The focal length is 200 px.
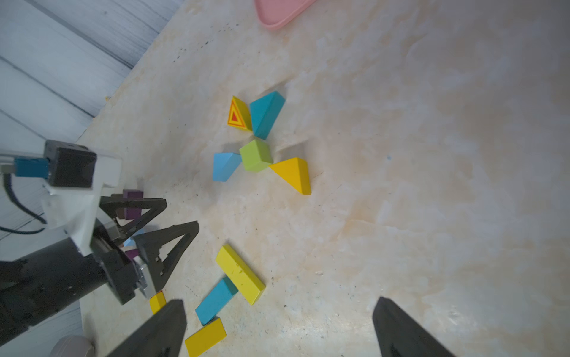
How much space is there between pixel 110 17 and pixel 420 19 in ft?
1.734

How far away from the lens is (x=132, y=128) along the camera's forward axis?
47.6cm

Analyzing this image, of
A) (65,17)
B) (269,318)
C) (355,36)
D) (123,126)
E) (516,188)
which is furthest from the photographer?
(123,126)

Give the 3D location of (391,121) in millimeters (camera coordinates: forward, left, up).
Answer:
(209, -116, 66)

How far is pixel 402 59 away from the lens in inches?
8.01

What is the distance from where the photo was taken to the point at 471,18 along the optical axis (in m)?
0.178

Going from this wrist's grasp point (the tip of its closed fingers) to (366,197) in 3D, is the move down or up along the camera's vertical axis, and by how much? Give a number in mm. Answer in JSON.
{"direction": "up", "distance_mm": 42}

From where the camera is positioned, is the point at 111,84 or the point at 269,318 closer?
the point at 269,318

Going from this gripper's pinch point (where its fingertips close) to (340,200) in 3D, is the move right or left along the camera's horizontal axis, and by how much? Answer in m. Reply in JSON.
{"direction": "right", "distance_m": 0.069}

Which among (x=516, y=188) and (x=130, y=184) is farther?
(x=130, y=184)

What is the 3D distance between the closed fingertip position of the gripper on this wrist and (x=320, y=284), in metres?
0.171

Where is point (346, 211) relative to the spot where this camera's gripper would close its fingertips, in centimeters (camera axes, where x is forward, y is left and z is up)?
(13.6, -7.6, 2.7)

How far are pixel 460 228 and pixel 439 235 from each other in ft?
0.057

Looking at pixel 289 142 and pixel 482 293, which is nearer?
pixel 482 293

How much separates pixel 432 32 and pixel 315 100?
123mm

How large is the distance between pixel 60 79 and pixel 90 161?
0.498 m

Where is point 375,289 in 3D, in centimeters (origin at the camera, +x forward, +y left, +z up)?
(21.7, -10.3, -10.0)

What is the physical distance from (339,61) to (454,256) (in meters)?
0.223

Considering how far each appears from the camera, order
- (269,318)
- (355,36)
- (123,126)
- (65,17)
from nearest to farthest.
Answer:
1. (355,36)
2. (269,318)
3. (65,17)
4. (123,126)

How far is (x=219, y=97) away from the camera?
13.14 inches

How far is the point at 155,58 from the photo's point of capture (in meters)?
0.426

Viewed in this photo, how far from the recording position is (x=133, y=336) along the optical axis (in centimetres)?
6.8

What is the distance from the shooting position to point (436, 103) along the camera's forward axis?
190 millimetres

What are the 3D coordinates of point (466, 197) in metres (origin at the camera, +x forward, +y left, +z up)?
(0.180, -0.167, -0.006)

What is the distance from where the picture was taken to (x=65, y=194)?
16.9 cm

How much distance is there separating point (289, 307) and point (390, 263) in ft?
0.464

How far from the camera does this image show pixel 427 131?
7.63 inches
